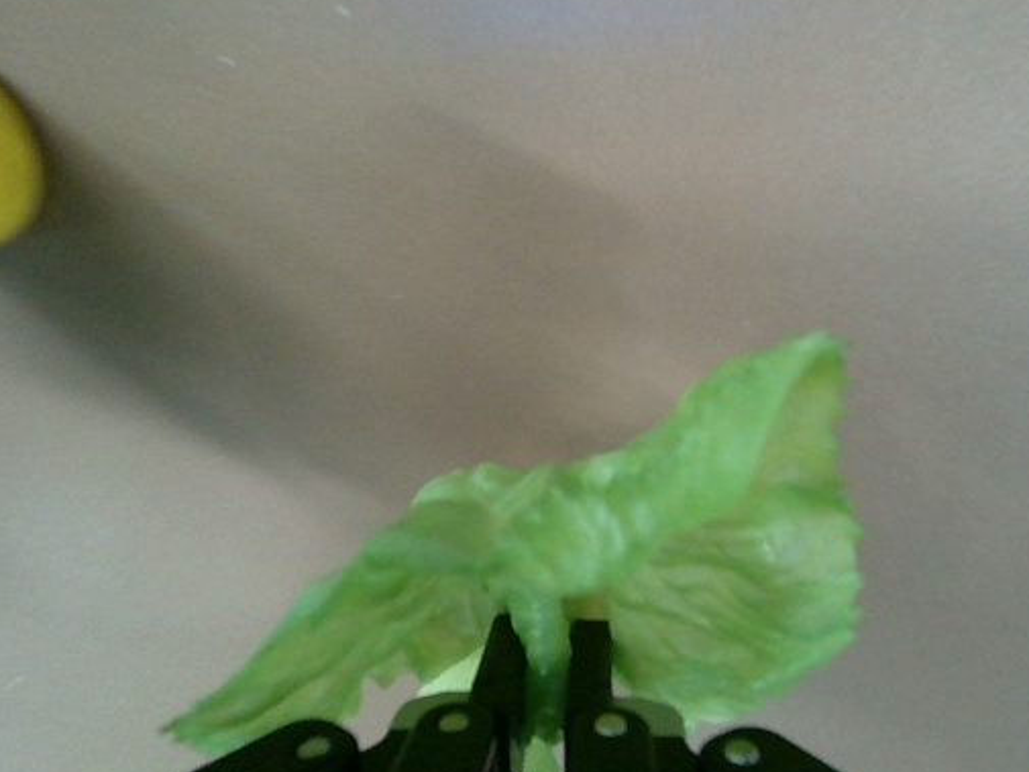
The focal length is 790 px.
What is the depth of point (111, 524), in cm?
20.8
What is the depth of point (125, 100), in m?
0.161
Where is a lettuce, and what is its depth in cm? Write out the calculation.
Location: (710, 534)
Endpoints: (203, 750), (843, 495)
Apparent size = sqrt((843 - 203)^2 + (750 - 495)^2) = 689 px
Physical size ≈ 11.4 cm
Depth = focal length * physical size / apparent size = 790 * 11.4 / 689 = 13.1 cm
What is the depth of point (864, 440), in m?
0.174
